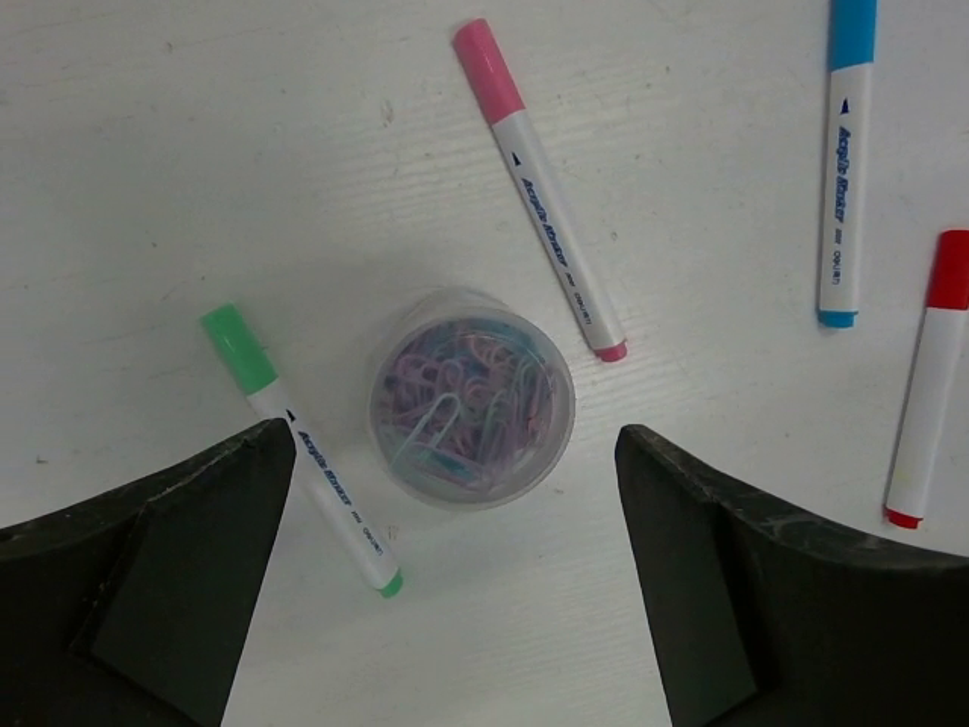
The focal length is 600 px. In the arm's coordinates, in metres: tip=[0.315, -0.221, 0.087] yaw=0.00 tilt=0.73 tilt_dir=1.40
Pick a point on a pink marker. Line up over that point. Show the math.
Pink marker: at (503, 106)
Going straight down, the gripper lands at: (444, 418)
Gap right in the picture ≈ 0.023 m
Gap up in the picture ≈ 0.093 m
Picture right, in the arm's axes = (cos(yaw), sin(yaw)) = (cos(0.00), sin(0.00)) = (1.000, 0.000)
Picture up, in the arm's axes = (-sin(yaw), cos(yaw)) = (0.000, 1.000)
Move = gap right * picture right + gap up * picture up = 0.023 * (1.000, 0.000) + 0.093 * (0.000, 1.000) = (0.023, 0.093) m
New position = tip + move = (0.315, -0.221) + (0.023, 0.093) = (0.338, -0.128) m
Distance to move = sqrt(0.023^2 + 0.093^2) = 0.096 m
Lined up before moving (within 0.02 m)? 0.096 >= 0.02, so no
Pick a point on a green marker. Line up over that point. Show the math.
Green marker: at (223, 324)
Going straight down, the gripper lands at: (444, 418)
Gap right in the picture ≈ -0.070 m
Gap up in the picture ≈ 0.023 m
Picture right, in the arm's axes = (cos(yaw), sin(yaw)) = (cos(0.00), sin(0.00)) = (1.000, 0.000)
Picture up, in the arm's axes = (-sin(yaw), cos(yaw)) = (0.000, 1.000)
Move = gap right * picture right + gap up * picture up = -0.070 * (1.000, 0.000) + 0.023 * (0.000, 1.000) = (-0.070, 0.023) m
New position = tip + move = (0.315, -0.221) + (-0.070, 0.023) = (0.245, -0.198) m
Distance to move = sqrt((-0.070)^2 + 0.023^2) = 0.074 m
Lined up before moving (within 0.02 m)? 0.074 >= 0.02, so no
